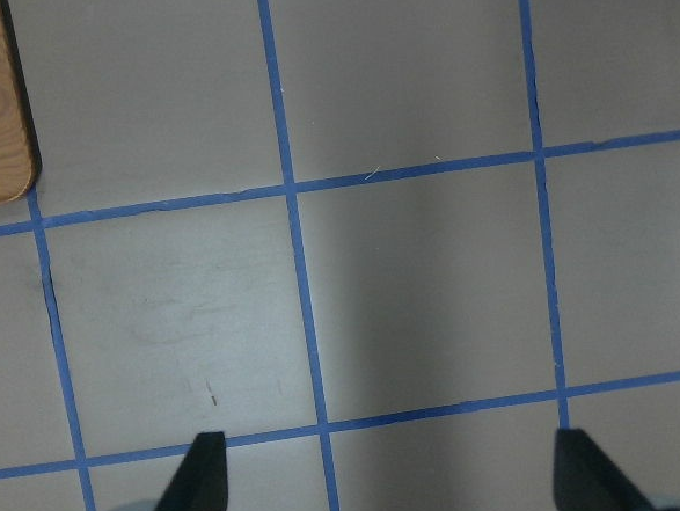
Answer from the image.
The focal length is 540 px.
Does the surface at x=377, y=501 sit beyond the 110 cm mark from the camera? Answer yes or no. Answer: No.
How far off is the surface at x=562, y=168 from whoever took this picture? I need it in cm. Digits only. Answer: 51
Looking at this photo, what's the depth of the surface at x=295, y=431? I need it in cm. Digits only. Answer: 53
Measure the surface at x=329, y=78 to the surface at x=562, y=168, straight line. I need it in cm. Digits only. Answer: 24
